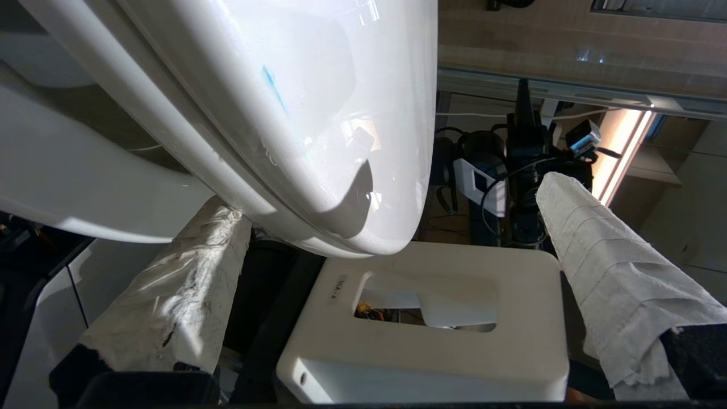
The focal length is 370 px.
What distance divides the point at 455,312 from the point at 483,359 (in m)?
0.08

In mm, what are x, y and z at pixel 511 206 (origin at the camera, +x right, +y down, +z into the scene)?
(259, -6, 644)

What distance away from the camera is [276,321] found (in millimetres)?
400

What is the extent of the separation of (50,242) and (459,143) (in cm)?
57.3

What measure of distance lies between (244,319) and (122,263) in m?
0.15

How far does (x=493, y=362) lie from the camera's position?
0.32m

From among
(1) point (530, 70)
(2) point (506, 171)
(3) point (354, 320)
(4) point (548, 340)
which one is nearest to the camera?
(4) point (548, 340)

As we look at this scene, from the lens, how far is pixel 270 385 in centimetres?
36.7

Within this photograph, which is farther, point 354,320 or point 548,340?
point 354,320

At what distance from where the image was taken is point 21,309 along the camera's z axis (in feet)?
1.11

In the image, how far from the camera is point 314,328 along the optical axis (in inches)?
15.11

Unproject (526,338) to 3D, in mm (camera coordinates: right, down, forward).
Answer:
(140, 111, 316)

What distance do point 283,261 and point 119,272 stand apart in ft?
0.63

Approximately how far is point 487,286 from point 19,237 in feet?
1.57

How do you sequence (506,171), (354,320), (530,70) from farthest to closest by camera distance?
1. (530,70)
2. (506,171)
3. (354,320)

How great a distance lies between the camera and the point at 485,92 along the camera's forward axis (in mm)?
1212

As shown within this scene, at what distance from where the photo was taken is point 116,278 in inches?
16.21

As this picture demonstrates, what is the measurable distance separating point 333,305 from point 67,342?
27.1cm

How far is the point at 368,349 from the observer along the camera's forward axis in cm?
35.7

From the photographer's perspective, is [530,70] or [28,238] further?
[530,70]

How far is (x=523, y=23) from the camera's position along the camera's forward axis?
1.49m

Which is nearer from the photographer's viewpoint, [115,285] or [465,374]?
[465,374]

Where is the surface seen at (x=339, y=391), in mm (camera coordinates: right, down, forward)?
(-24, 191, 388)
